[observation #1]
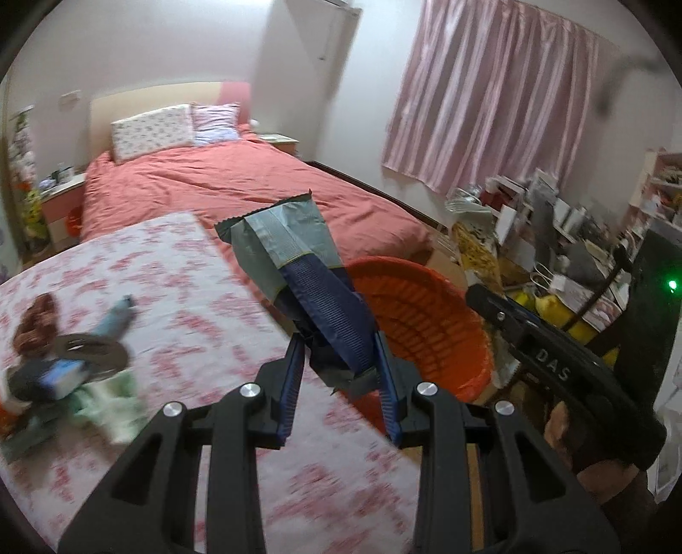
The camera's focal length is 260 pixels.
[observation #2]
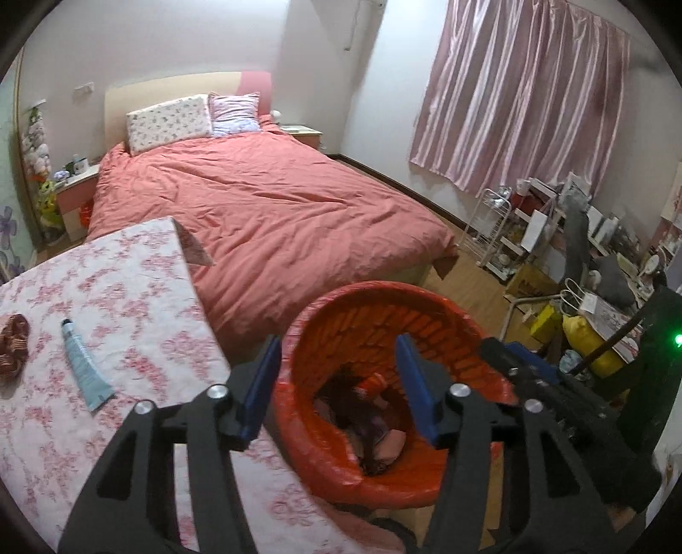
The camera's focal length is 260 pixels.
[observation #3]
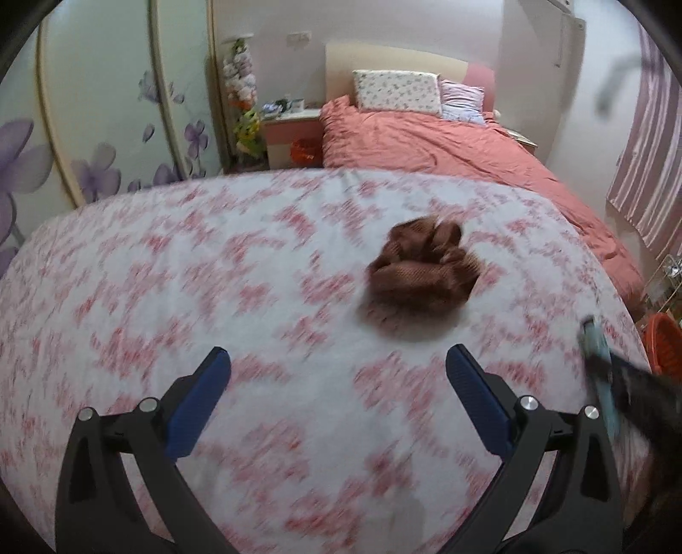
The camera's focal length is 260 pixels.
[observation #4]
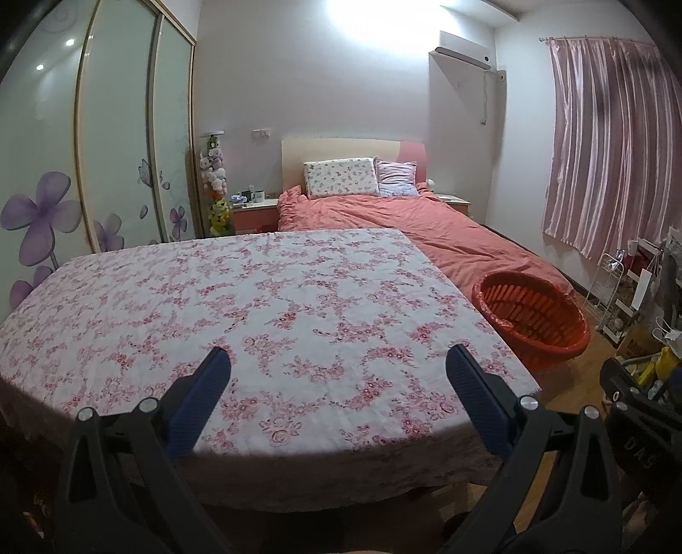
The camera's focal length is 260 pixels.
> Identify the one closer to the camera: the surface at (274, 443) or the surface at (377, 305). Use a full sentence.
Comparing how far the surface at (274, 443) and the surface at (377, 305) are from the camera, the nearer is the surface at (274, 443).
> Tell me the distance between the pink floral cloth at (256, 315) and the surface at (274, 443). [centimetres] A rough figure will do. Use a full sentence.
As the crow flies, the pink floral cloth at (256, 315) to the surface at (274, 443) is 20 centimeters.
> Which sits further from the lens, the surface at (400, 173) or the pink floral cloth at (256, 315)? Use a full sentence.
Ranking the pink floral cloth at (256, 315) and the surface at (400, 173) by depth, the farther comes out as the surface at (400, 173).
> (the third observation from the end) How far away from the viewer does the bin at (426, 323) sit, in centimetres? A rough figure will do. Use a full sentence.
The range from the camera to the bin at (426, 323) is 35 centimeters.
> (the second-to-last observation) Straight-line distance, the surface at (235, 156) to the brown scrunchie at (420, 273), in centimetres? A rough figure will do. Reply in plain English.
Straight-line distance, the surface at (235, 156) to the brown scrunchie at (420, 273): 223 centimeters.
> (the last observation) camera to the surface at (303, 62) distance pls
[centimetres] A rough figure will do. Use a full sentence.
From the lens, the surface at (303, 62) is about 185 centimeters away.
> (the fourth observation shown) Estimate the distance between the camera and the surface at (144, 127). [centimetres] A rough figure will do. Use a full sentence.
The distance from the camera to the surface at (144, 127) is 112 centimeters.
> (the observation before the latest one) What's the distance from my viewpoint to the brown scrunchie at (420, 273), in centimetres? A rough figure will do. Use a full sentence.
The brown scrunchie at (420, 273) sits 16 centimeters from the camera.
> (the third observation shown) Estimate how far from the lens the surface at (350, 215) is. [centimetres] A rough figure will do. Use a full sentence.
Looking through the camera, the surface at (350, 215) is about 26 centimeters away.
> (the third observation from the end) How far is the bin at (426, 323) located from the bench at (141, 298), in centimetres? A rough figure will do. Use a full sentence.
From the bin at (426, 323) to the bench at (141, 298) it is 37 centimeters.
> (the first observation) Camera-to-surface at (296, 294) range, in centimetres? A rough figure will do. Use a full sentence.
Looking through the camera, the surface at (296, 294) is about 10 centimeters away.
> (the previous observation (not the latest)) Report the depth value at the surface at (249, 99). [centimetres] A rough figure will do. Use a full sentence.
The surface at (249, 99) appears at a camera distance of 153 centimeters.
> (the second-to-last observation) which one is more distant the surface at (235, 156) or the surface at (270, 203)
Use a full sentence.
Of the two, the surface at (235, 156) and the surface at (270, 203), the farther is the surface at (235, 156).
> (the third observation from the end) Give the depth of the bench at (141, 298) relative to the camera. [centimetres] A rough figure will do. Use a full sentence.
In camera coordinates, the bench at (141, 298) has a depth of 24 centimeters.
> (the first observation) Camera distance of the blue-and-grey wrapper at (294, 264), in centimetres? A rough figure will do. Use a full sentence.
Measured from the camera, the blue-and-grey wrapper at (294, 264) is 11 centimeters away.
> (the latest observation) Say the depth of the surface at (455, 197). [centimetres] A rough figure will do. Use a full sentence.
In camera coordinates, the surface at (455, 197) has a depth of 270 centimeters.
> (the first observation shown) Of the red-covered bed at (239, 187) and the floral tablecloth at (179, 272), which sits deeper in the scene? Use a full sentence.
Of the red-covered bed at (239, 187) and the floral tablecloth at (179, 272), the one with the larger depth is the red-covered bed.
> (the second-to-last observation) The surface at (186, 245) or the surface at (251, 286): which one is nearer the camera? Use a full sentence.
The surface at (186, 245) and the surface at (251, 286) differ in depth, and the closer of them is the surface at (251, 286).
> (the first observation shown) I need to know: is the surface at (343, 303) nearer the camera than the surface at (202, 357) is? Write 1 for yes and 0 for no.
1
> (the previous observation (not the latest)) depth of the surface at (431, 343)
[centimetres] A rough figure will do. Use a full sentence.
The photo places the surface at (431, 343) at a depth of 16 centimeters.
